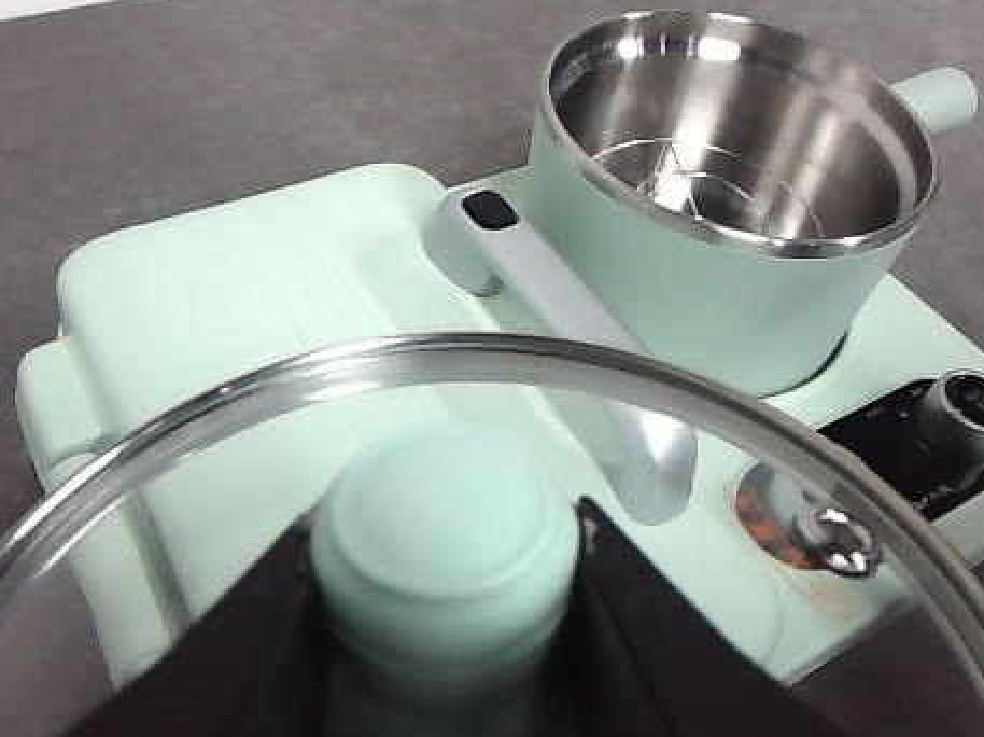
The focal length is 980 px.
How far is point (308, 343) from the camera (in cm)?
35.5
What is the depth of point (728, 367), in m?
0.387
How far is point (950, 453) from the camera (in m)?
0.388
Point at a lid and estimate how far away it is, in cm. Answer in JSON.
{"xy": [207, 475], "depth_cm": 31.8}
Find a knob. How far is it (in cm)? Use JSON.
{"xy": [963, 414], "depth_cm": 38.5}
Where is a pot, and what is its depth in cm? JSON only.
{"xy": [728, 177], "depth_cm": 46.2}
